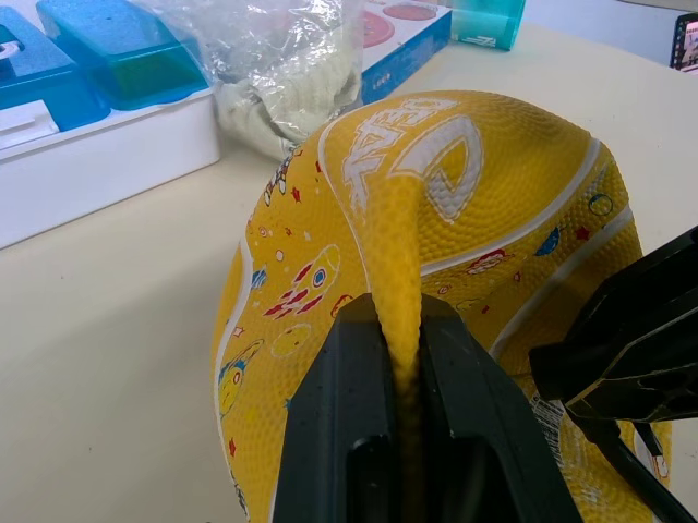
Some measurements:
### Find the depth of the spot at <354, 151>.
10.2 cm

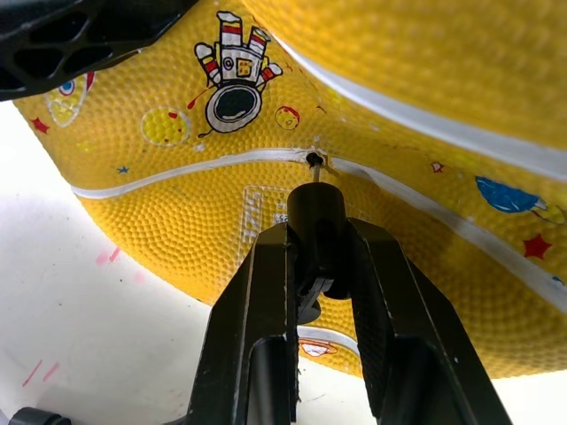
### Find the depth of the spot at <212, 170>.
11.8 cm

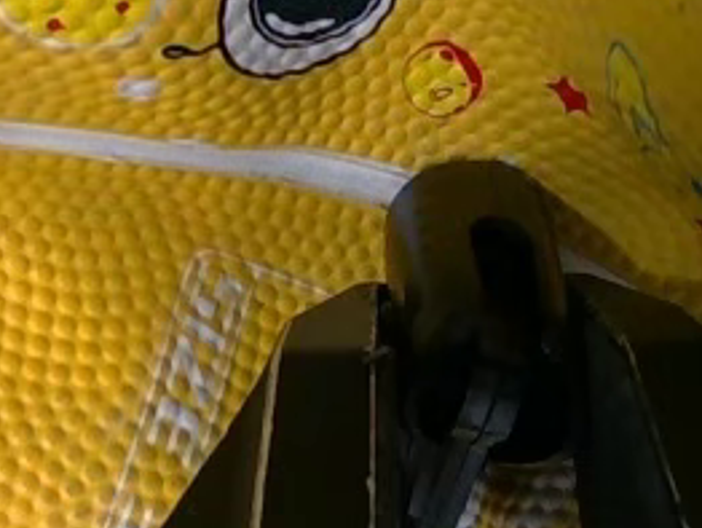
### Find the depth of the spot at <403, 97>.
9.8 cm

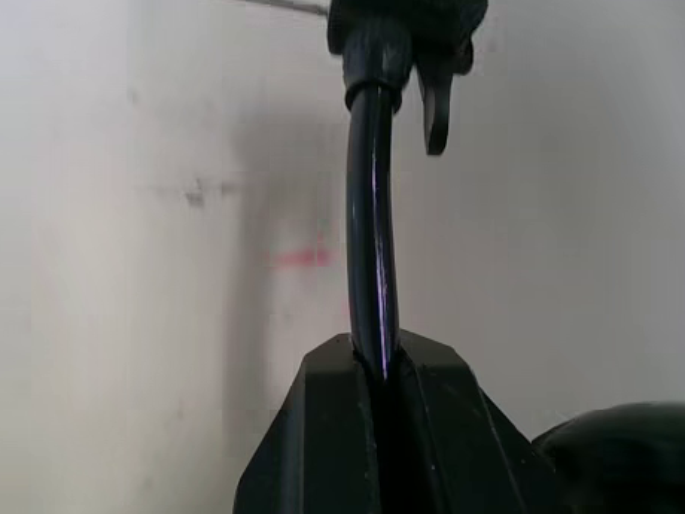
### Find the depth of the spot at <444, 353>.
8.0 cm

